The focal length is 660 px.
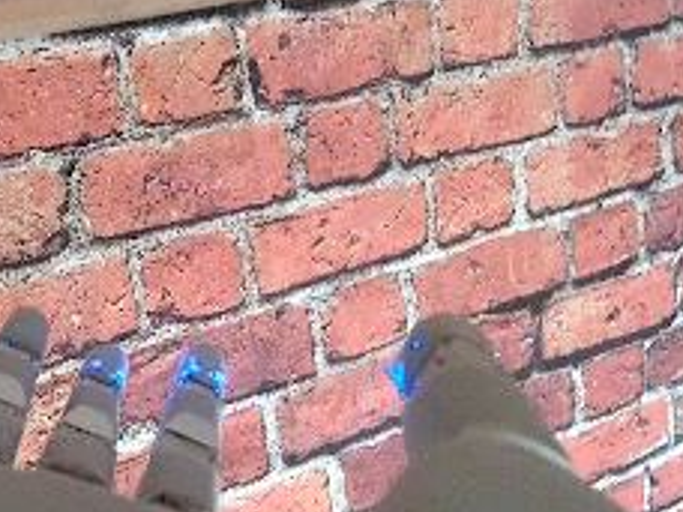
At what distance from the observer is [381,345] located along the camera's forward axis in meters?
0.619

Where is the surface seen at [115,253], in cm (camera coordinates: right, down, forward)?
(-16.3, -0.3, 46.5)

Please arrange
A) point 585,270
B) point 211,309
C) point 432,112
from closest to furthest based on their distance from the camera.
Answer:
point 211,309, point 432,112, point 585,270

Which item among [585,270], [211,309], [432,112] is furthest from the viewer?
[585,270]

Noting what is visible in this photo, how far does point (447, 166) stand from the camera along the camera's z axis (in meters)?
0.649

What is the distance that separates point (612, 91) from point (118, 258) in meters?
0.516

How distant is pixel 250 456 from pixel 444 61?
35.2 centimetres

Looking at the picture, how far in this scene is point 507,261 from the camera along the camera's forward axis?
69.9 cm

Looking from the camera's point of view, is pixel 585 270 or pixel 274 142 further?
pixel 585 270

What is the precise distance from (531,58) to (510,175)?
97 mm

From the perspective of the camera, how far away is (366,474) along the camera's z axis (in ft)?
2.038

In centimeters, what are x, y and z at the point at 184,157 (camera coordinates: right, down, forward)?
(-11.8, -6.9, 49.6)

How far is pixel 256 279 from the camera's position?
1.769ft

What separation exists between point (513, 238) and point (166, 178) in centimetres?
35.1

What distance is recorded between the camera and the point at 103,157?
457 mm

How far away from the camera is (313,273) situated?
1.876ft

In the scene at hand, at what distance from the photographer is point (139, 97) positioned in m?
0.473

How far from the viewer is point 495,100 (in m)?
0.675

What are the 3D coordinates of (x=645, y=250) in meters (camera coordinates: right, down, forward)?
(0.287, -0.001, 0.810)

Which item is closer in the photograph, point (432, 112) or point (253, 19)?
point (253, 19)

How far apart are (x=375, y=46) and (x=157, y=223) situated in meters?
0.234

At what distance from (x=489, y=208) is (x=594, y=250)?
0.468ft
